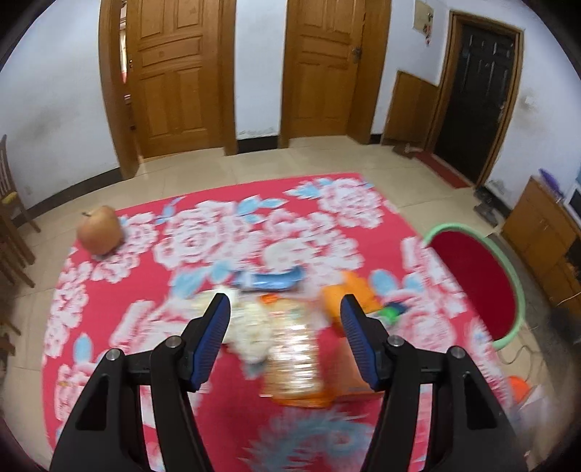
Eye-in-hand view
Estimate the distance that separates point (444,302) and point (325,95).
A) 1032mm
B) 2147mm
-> B
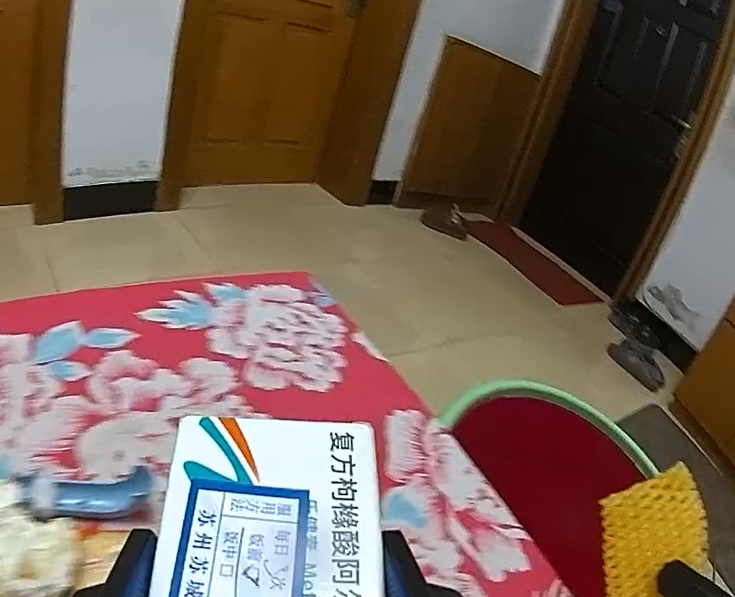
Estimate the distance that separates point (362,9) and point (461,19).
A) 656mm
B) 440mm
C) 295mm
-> B
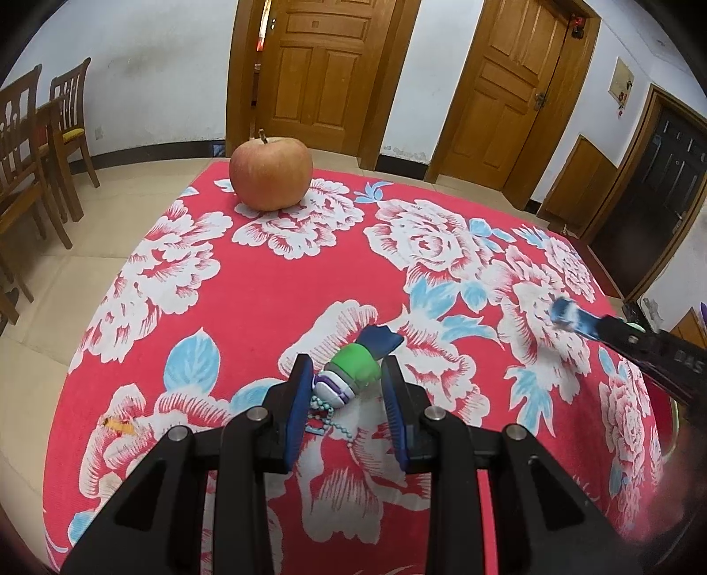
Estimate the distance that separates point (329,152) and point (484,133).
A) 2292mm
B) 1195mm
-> B
